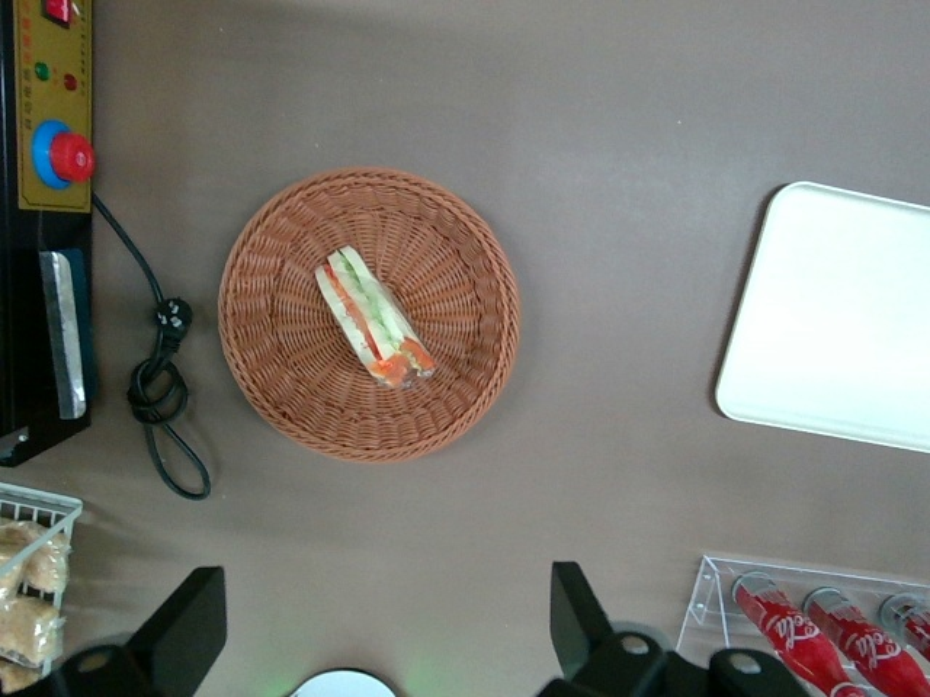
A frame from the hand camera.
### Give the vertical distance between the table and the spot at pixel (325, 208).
2.8 cm

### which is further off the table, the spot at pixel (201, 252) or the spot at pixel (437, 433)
the spot at pixel (437, 433)

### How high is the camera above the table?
61.1 cm

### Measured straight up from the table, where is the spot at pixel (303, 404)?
3.3 cm

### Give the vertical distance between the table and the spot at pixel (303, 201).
4.3 cm

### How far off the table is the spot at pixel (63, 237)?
6.3 cm

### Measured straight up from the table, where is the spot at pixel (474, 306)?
1.6 cm

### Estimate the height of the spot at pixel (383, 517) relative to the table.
0.0 cm

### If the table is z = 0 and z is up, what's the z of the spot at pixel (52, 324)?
10.8 cm

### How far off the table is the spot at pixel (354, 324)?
10.7 cm

